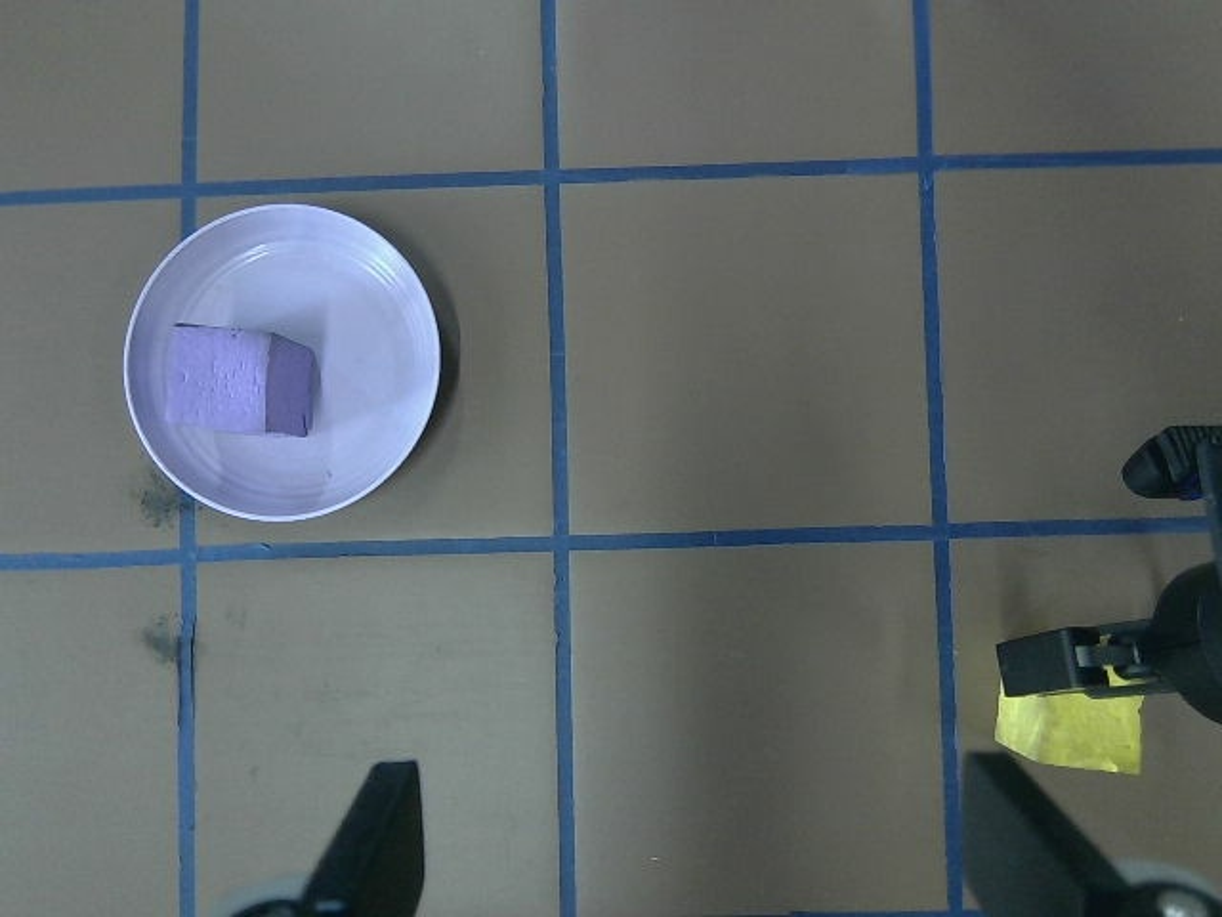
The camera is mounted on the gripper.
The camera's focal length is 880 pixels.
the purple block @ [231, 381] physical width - 6 cm
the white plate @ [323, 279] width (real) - 20 cm
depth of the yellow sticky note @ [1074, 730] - 49 cm
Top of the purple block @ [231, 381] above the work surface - 7 cm
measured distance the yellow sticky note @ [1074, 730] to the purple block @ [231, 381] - 51 cm
